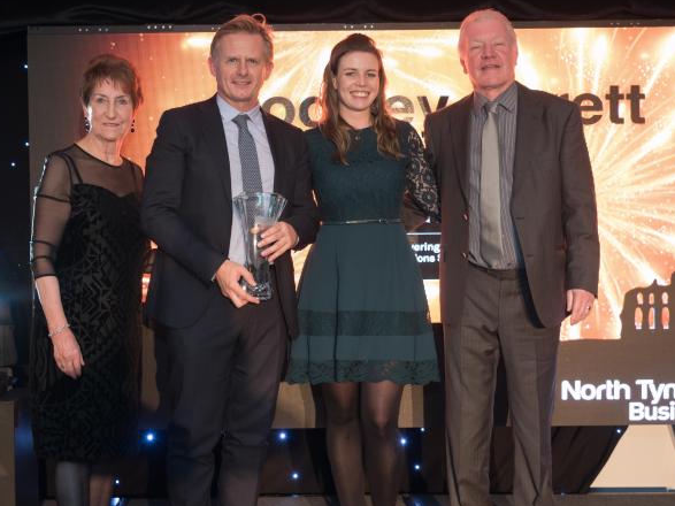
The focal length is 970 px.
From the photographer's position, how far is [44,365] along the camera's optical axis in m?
2.93

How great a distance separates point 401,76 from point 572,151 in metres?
1.16

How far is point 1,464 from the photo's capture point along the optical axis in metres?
3.76

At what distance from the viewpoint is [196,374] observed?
2987 millimetres

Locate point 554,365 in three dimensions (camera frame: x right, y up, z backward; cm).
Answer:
(75, -39, -339)

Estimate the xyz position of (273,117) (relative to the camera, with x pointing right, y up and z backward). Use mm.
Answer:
(-211, 440, -3177)

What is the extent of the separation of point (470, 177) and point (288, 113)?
3.79 feet

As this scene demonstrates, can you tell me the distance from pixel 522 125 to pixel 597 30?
1.22 metres

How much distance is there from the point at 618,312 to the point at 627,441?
73cm

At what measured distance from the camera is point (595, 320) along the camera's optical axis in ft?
14.0

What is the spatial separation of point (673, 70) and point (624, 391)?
140cm

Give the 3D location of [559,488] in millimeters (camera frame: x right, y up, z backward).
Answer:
(1030, -1093, -4534)

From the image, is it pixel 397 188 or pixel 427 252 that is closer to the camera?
pixel 397 188

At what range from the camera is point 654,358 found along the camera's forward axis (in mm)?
4258

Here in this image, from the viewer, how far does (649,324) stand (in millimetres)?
4274

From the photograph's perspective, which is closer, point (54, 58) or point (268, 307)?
point (268, 307)

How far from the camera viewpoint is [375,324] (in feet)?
10.3

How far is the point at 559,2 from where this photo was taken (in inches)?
169

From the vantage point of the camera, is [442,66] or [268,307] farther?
[442,66]

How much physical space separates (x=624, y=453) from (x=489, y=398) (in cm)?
155

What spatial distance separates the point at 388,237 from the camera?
3146 millimetres
